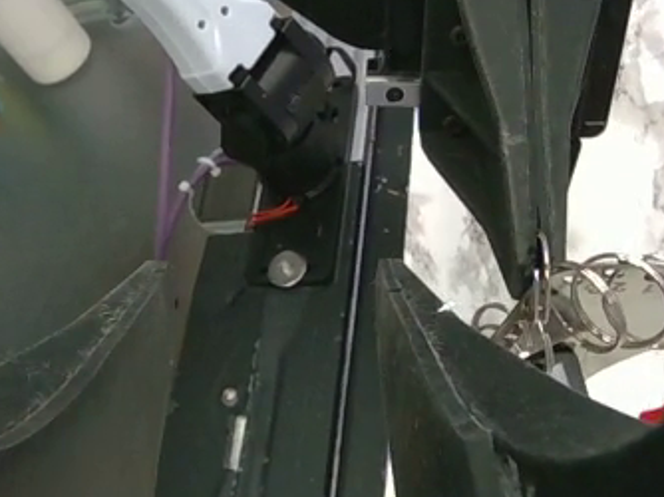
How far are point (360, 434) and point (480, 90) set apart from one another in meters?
0.33

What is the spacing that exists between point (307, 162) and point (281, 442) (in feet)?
0.65

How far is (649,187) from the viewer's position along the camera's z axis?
529 mm

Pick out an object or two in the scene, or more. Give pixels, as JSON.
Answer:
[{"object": "keyring", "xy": [607, 303]}]

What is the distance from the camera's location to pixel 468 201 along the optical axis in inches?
8.91

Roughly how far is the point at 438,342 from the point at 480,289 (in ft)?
1.45

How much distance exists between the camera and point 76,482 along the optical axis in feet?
0.27

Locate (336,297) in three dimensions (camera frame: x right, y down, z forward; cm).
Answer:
(0.3, 3.4, 56.6)

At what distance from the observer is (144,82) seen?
2.517ft

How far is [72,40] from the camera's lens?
0.80m

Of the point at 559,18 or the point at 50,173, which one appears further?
the point at 50,173

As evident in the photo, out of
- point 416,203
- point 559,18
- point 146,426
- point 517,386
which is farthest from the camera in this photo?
point 416,203

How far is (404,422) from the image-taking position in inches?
3.99

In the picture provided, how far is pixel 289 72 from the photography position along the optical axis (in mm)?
519

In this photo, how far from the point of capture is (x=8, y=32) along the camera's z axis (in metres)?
0.75

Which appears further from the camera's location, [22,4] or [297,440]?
[22,4]

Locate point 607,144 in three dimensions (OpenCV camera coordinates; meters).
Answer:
(0.196, -0.075, 0.557)

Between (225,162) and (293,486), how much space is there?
28.2 centimetres
